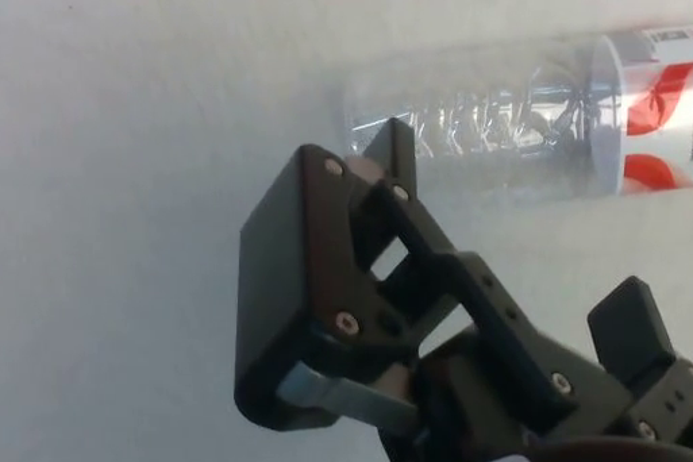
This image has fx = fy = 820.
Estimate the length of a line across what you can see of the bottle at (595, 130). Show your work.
Actual size ≈ 7.7 cm
Edges: (587, 36), (602, 194)
Size in the image = sqrt((602 - 587)^2 + (194 - 36)^2) = 159 px
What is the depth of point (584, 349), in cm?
46.1
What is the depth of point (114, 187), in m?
0.397
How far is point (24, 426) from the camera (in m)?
0.491
